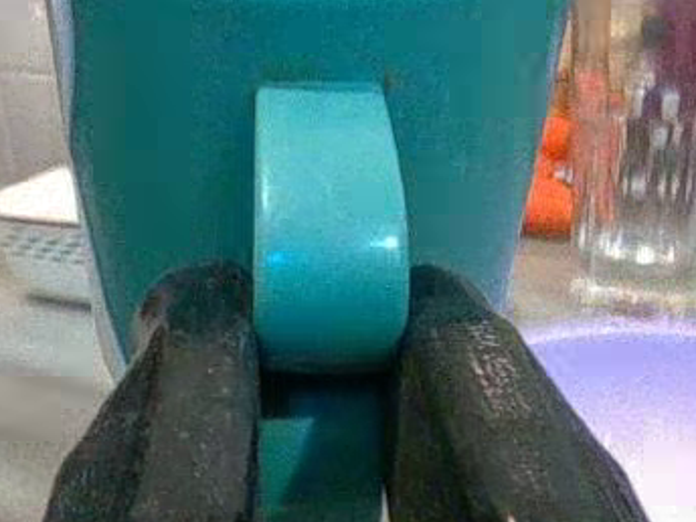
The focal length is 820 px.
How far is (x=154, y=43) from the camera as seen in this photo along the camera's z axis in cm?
9.5

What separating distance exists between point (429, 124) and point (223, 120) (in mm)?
25

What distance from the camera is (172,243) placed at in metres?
0.110

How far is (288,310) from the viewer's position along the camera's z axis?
7.7 centimetres

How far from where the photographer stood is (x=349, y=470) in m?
0.088

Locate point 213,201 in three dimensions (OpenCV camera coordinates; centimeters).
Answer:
(-1.7, -0.8, 10.3)

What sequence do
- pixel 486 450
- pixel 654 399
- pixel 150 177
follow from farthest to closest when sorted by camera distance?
pixel 654 399
pixel 150 177
pixel 486 450

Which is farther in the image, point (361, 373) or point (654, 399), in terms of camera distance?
point (654, 399)

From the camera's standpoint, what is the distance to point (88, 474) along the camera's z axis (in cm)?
6.2

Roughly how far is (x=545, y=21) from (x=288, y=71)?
38 mm

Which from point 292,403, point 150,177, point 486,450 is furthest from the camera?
point 150,177

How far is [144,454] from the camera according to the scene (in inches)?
2.44

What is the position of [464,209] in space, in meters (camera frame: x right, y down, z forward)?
(0.016, -0.007, 0.115)

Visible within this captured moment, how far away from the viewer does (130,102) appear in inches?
4.00

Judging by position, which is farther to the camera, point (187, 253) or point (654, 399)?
point (654, 399)

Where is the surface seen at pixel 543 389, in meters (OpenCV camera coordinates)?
(0.016, 0.011, 0.071)

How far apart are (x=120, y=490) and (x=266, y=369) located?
0.082 ft

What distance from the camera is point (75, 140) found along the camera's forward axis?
0.117m

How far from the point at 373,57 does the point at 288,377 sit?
3.7 centimetres

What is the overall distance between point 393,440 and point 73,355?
0.316 metres

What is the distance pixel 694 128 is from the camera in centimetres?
36.3

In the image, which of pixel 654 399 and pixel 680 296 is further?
pixel 680 296
